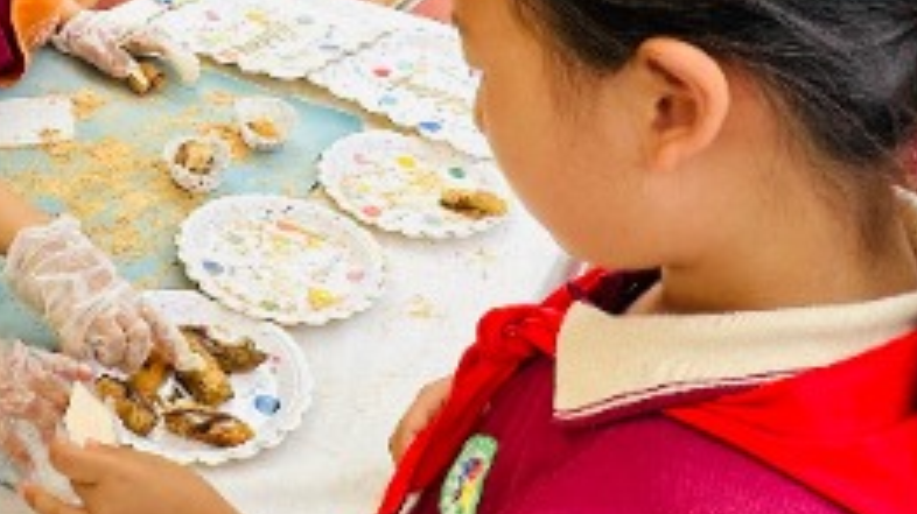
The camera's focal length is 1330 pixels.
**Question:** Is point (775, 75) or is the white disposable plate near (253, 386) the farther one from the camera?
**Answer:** the white disposable plate near (253, 386)

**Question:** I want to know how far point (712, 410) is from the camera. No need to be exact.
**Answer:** about 60 cm

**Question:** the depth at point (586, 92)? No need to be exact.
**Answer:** about 63 cm

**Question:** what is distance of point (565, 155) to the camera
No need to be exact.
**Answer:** about 65 cm

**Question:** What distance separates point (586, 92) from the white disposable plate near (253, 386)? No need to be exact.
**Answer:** about 45 cm

